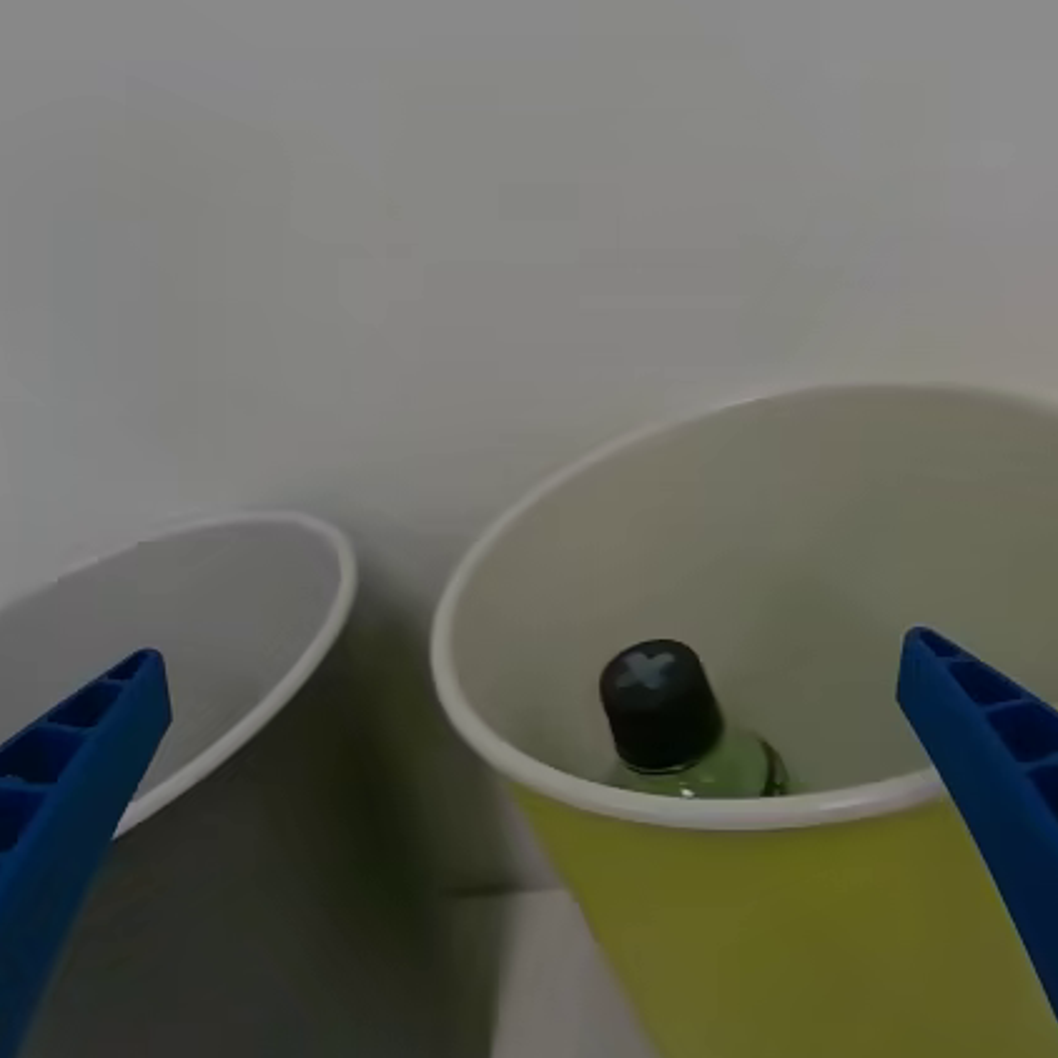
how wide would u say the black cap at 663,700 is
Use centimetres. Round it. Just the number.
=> 3
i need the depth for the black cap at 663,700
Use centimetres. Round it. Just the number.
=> 26
